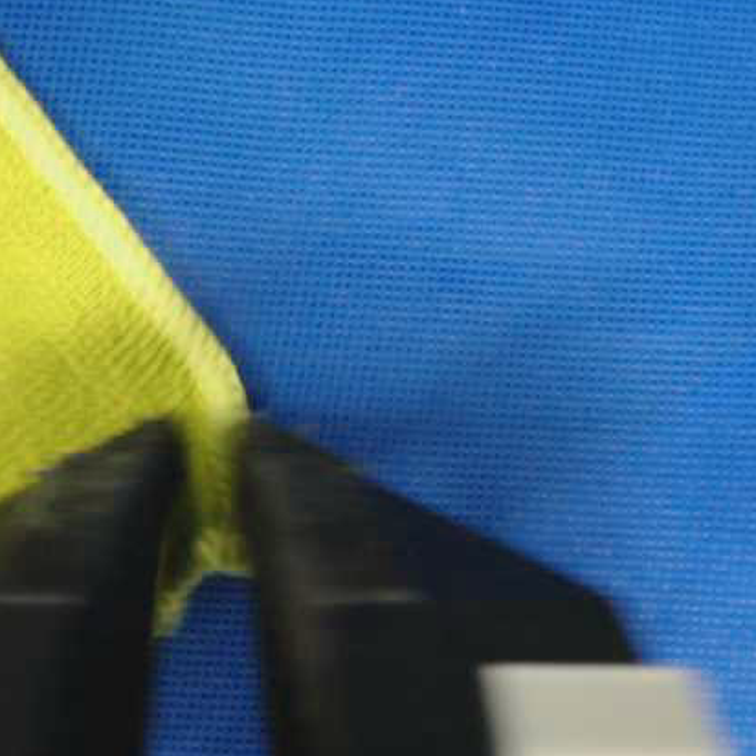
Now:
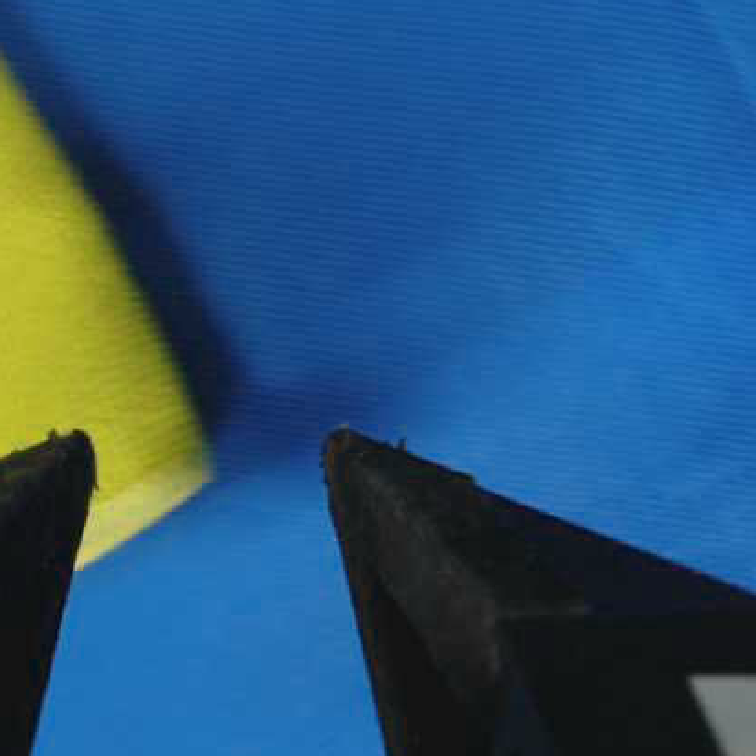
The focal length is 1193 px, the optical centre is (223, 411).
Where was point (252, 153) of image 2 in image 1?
out of view
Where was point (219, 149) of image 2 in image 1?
out of view
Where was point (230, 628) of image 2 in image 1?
out of view
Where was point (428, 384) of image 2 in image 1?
out of view
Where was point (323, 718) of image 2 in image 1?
out of view
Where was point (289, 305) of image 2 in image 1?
out of view
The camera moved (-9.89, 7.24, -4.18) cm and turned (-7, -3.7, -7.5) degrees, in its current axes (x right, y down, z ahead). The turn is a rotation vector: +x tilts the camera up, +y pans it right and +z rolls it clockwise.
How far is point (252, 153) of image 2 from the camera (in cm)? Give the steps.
Same point in image 1: out of view, so can't triangulate
Estimated depth ≈ 19.9 cm
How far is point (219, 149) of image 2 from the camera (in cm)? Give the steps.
Same point in image 1: out of view, so can't triangulate
Estimated depth ≈ 19.9 cm
